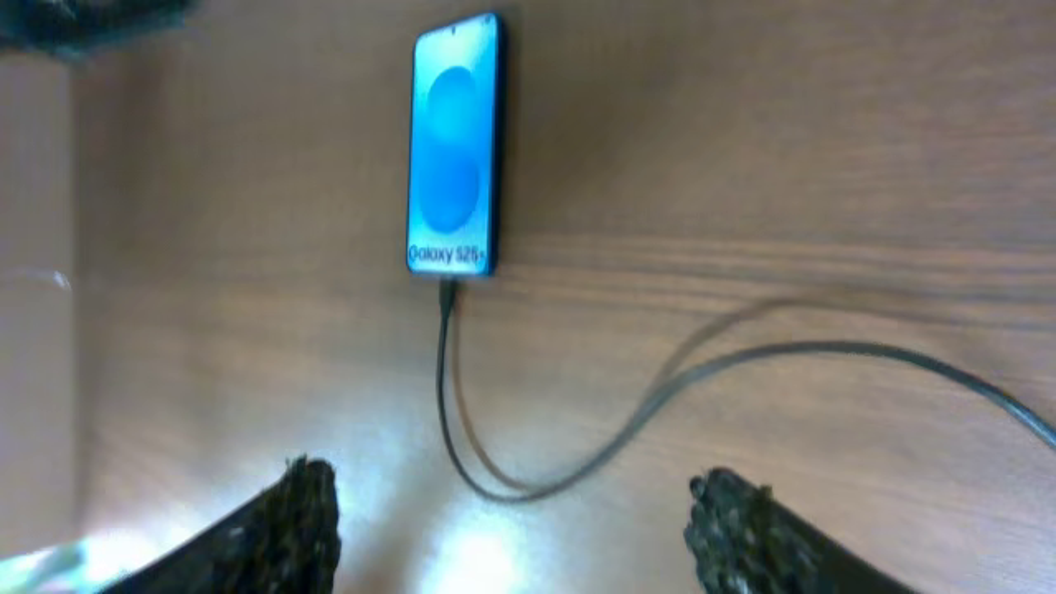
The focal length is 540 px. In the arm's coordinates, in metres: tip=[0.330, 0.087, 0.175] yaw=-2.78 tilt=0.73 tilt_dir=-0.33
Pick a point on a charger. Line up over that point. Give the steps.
Charger: at (439, 355)
Where the gripper would land: (752, 377)
Error right in the image ~ -0.198 m
Error up in the image ~ -0.001 m
Image right, in the arm's axes = (cos(yaw), sin(yaw)) = (cos(-2.78), sin(-2.78)) = (-0.935, -0.354)
Image up, in the arm's axes = (-sin(yaw), cos(yaw)) = (0.354, -0.935)
Move = error right * image right + error up * image up = -0.198 * (-0.935, -0.354) + (-0.001) * (0.354, -0.935) = (0.185, 0.071) m
New position = tip + move = (0.330, 0.087) + (0.185, 0.071) = (0.515, 0.158) m
Length of the move = sqrt(0.185**2 + 0.071**2) = 0.198 m
Lined up before moving (within 0.02 m)? 0.198 >= 0.02, so no
